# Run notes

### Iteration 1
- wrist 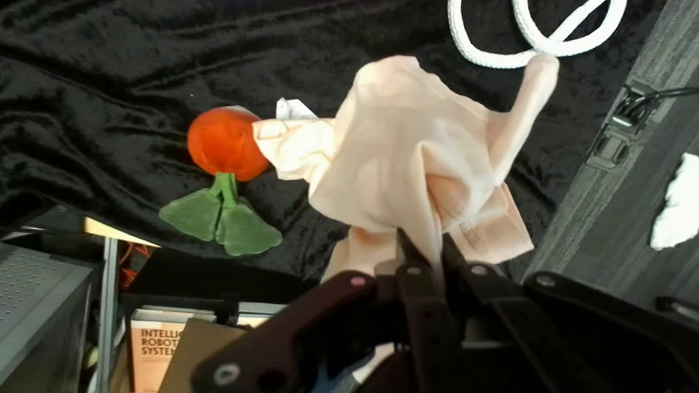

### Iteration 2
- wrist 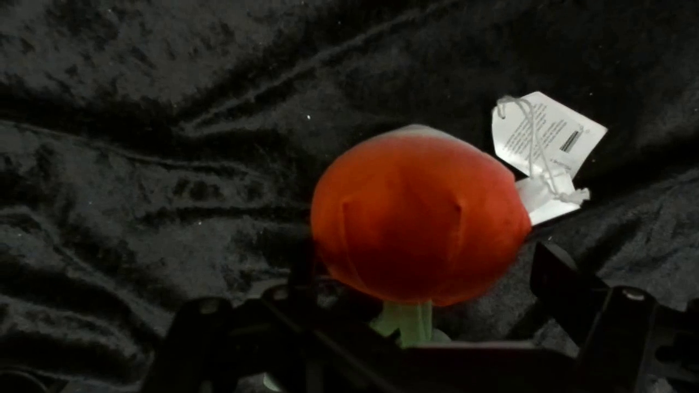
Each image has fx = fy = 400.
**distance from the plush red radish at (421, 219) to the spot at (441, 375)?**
Approx. 0.06 m.

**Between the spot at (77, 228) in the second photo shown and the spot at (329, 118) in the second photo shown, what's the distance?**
Approx. 0.15 m.

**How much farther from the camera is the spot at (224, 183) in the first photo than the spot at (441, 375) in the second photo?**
0.34 m.

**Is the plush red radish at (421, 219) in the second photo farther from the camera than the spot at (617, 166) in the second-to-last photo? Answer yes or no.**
No.

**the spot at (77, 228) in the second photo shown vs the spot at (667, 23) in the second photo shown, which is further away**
The spot at (77, 228) in the second photo shown.

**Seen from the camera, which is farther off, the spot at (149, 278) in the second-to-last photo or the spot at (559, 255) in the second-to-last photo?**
The spot at (559, 255) in the second-to-last photo.

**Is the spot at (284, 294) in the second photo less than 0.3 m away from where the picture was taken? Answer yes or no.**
Yes.

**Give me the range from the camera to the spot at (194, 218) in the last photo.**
Approx. 0.21 m.

